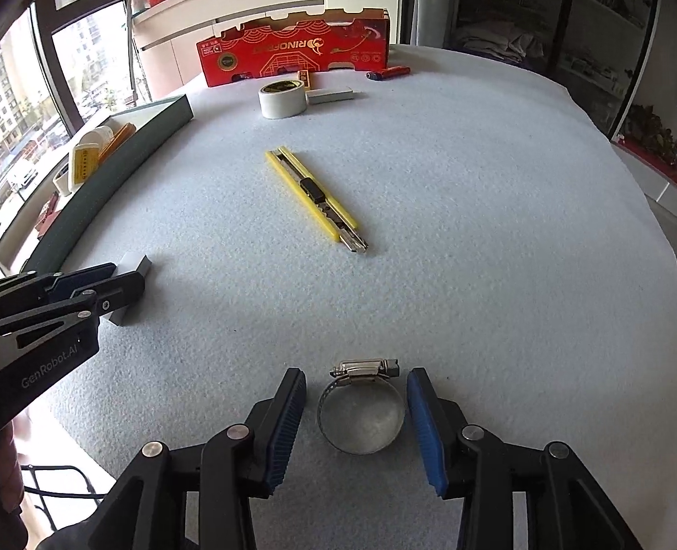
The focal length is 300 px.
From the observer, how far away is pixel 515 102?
0.308m

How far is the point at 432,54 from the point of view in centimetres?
44.1

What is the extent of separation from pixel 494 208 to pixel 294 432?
18.4 cm

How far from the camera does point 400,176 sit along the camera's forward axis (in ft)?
0.662

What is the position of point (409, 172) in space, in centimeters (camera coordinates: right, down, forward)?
(5.1, -7.6, 20.4)

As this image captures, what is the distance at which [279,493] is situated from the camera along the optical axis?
96 millimetres

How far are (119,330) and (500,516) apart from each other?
0.202m

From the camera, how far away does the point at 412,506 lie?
89mm

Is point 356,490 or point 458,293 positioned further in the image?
point 458,293

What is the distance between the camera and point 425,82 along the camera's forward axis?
32.9 cm

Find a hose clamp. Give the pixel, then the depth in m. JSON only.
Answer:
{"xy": [360, 414], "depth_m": 0.113}

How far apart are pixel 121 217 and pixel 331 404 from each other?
23.7 centimetres

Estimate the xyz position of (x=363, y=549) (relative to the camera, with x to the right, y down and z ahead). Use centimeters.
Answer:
(0.8, 10.8, 7.9)

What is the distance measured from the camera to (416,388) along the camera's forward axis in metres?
0.099

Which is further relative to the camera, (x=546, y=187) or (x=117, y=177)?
(x=117, y=177)

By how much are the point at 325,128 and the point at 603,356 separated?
0.918ft

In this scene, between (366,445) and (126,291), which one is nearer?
(366,445)

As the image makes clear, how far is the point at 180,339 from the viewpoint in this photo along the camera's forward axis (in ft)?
0.458
